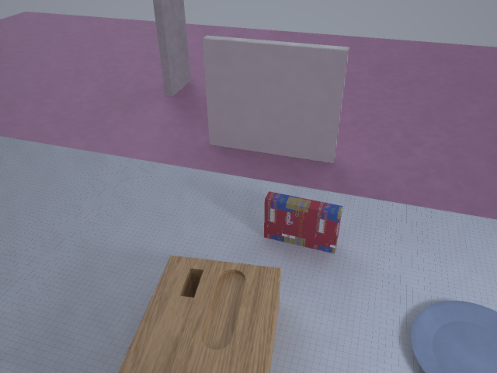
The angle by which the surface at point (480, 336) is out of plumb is 90°.
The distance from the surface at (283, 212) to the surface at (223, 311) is 21.7 centimetres.
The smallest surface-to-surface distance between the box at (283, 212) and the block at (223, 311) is 12.7 centimetres.
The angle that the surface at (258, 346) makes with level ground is 0°.
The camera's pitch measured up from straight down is 55°.
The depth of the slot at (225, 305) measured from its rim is 0.7 centimetres.
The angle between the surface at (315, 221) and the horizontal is 90°.
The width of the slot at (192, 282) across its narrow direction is 1.9 centimetres.
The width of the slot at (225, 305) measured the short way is 3.6 centimetres.
